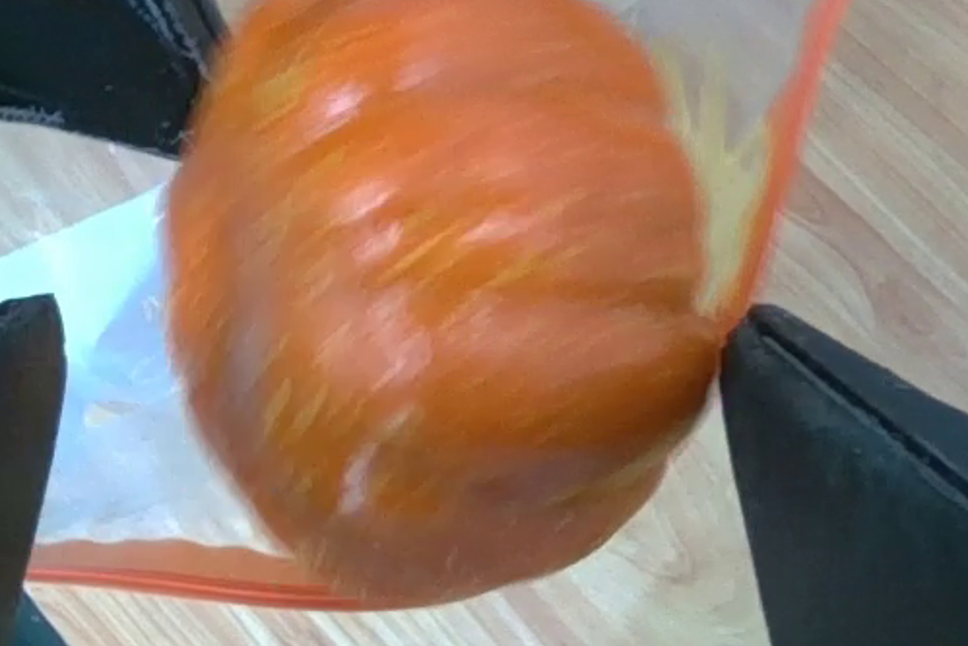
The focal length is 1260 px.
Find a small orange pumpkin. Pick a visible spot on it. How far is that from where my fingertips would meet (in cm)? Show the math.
Where the fingertips would meet: pixel (382, 332), depth ≈ 14.9 cm
Small orange pumpkin: pixel (433, 227), depth ≈ 13.3 cm
Forward = object depth - fingertip depth = 13.3 - 14.9 = -1.6 cm
Right of the fingertips ≈ 0.5 cm
Down from the fingertips ≈ -1.3 cm
Straight-line distance = √(forward² + right² + down²) = √((-1.6)² + 0.5² + (-1.3)²) = 2.1 cm
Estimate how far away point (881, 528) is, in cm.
10.0
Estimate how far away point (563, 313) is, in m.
0.134
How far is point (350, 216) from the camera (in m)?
0.135
